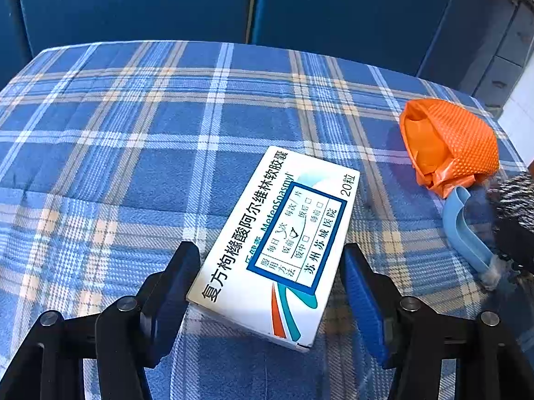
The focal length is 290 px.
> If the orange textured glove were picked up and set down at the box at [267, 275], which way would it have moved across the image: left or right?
left
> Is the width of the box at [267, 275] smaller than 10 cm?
yes
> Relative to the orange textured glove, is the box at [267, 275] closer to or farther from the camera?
closer
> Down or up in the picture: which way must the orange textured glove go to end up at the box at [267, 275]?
down
